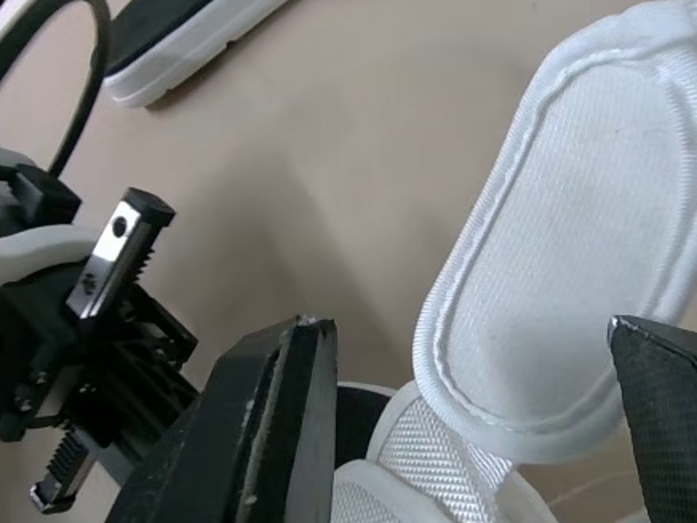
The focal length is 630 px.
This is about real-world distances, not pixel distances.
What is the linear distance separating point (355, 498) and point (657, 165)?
0.09 m

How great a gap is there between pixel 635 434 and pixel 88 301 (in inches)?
6.05

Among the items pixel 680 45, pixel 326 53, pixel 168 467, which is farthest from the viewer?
pixel 326 53

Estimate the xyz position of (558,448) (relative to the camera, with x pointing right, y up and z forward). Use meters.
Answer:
(0.034, -0.031, 0.098)

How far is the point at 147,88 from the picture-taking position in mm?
347

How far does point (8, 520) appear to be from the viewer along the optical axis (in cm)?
26.6

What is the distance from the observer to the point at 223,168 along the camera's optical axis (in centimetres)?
29.1

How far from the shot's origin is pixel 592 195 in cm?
10.6

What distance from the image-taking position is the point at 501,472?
0.12 meters

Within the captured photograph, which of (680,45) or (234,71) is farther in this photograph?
(234,71)

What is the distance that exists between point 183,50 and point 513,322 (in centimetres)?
27.9

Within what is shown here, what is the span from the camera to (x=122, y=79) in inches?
13.68

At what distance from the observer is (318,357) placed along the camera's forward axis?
85 mm

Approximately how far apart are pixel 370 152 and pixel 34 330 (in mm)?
123

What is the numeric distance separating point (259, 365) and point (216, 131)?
24.7cm

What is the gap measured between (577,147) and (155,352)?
14.9 cm

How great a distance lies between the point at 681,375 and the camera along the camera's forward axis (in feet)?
0.24

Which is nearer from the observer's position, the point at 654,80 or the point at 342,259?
the point at 654,80

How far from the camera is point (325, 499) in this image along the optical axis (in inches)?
3.20

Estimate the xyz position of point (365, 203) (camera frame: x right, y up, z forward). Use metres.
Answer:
(0.006, 0.020, 0.224)

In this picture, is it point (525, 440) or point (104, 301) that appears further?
point (104, 301)

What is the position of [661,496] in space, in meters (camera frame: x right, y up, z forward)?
(0.041, -0.031, 0.078)

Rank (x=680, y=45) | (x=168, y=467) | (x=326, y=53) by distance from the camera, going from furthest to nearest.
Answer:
(x=326, y=53), (x=680, y=45), (x=168, y=467)
